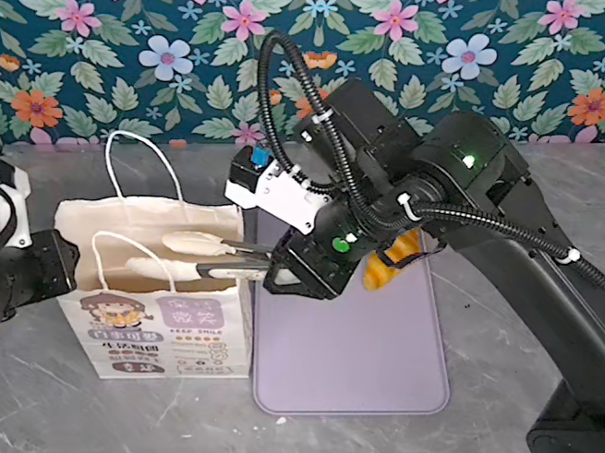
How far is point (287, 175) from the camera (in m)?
0.593
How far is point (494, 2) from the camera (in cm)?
104.2
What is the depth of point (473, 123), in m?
0.485
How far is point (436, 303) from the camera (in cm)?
101.9
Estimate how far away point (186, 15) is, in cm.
105.7
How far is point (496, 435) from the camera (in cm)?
90.2
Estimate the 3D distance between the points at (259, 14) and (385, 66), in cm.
23.3
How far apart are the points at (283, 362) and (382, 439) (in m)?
0.172
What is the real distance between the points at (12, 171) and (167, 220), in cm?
20.1
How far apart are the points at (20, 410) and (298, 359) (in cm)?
39.0
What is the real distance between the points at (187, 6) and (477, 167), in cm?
70.7
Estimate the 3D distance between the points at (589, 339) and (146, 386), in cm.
64.4
